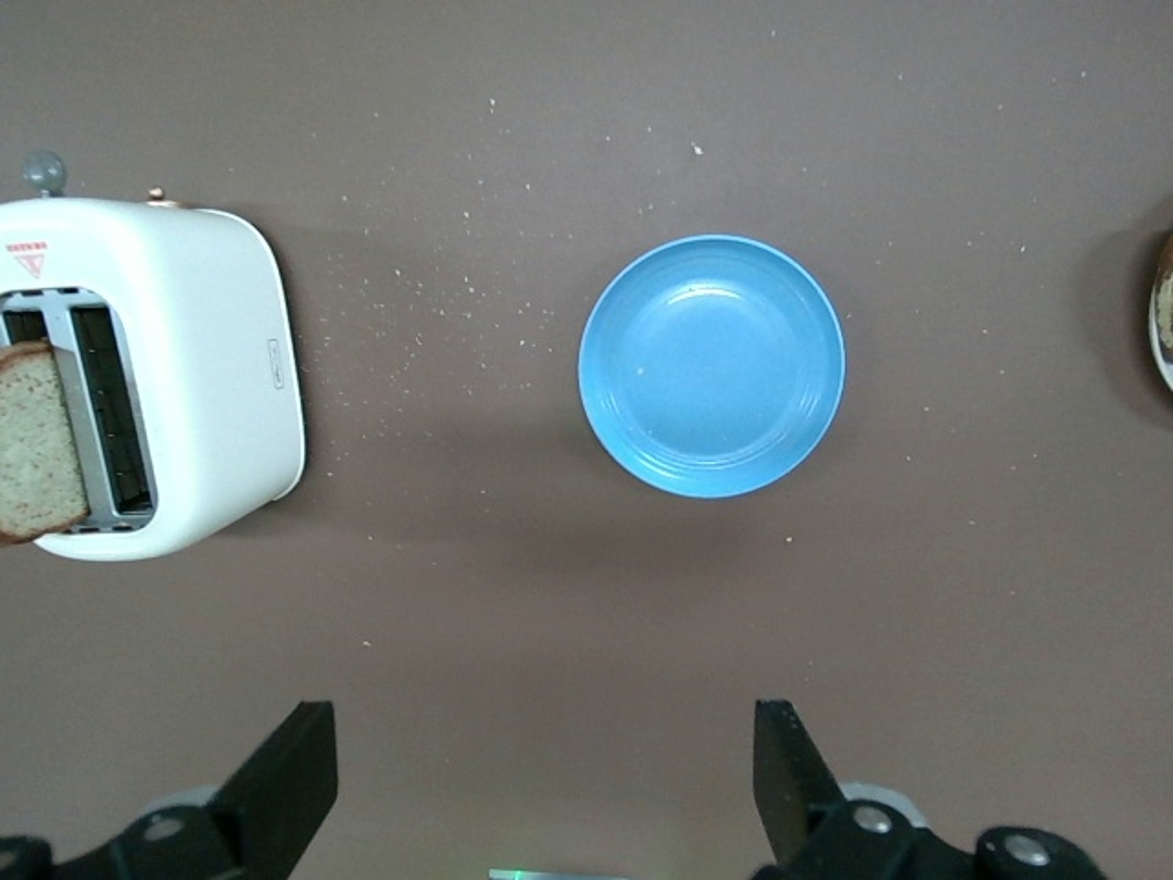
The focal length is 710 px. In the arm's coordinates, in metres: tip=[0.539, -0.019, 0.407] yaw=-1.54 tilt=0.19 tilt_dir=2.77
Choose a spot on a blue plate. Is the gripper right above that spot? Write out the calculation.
Blue plate: pixel (710, 356)
Going straight down, the gripper lands at: (618, 391)
Gap right in the picture ≈ 0.070 m
Gap up in the picture ≈ 0.026 m
Picture right, in the arm's axes = (cos(yaw), sin(yaw)) = (cos(-1.54), sin(-1.54)) = (0.031, -1.000)
Picture up, in the arm's axes = (-sin(yaw), cos(yaw)) = (1.000, 0.031)
Move = gap right * picture right + gap up * picture up = 0.070 * (0.031, -1.000) + 0.026 * (1.000, 0.031) = (0.028, -0.069) m
New position = tip + move = (0.539, -0.019) + (0.028, -0.069) = (0.567, -0.088) m
Length of the move = sqrt(0.028^2 + (-0.069)^2) = 0.074 m
Lined up (within 0.02 m)? 0.074 >= 0.02, so no
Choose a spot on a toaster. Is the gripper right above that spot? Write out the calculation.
Toaster: pixel (156, 297)
Going straight down, the gripper lands at: (618, 391)
Gap right in the picture ≈ -0.265 m
Gap up in the picture ≈ 0.084 m
Picture right, in the arm's axes = (cos(yaw), sin(yaw)) = (cos(-1.54), sin(-1.54)) = (0.031, -1.000)
Picture up, in the arm's axes = (-sin(yaw), cos(yaw)) = (1.000, 0.031)
Move = gap right * picture right + gap up * picture up = -0.265 * (0.031, -1.000) + 0.084 * (1.000, 0.031) = (0.076, 0.268) m
New position = tip + move = (0.539, -0.019) + (0.076, 0.268) = (0.615, 0.249) m
Length of the move = sqrt(0.076^2 + 0.268^2) = 0.279 m
Lined up (within 0.02 m)? 0.279 >= 0.02, so no
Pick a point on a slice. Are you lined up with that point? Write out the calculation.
Slice: pixel (43, 490)
Going straight down, the gripper lands at: (618, 391)
Gap right in the picture ≈ -0.330 m
Gap up in the picture ≈ -0.024 m
Picture right, in the arm's axes = (cos(yaw), sin(yaw)) = (cos(-1.54), sin(-1.54)) = (0.031, -1.000)
Picture up, in the arm's axes = (-sin(yaw), cos(yaw)) = (1.000, 0.031)
Move = gap right * picture right + gap up * picture up = -0.330 * (0.031, -1.000) + (-0.024) * (1.000, 0.031) = (-0.034, 0.329) m
New position = tip + move = (0.539, -0.019) + (-0.034, 0.329) = (0.505, 0.310) m
Length of the move = sqrt((-0.034)^2 + 0.329^2) = 0.331 m
Lined up (within 0.02 m)? 0.331 >= 0.02, so no
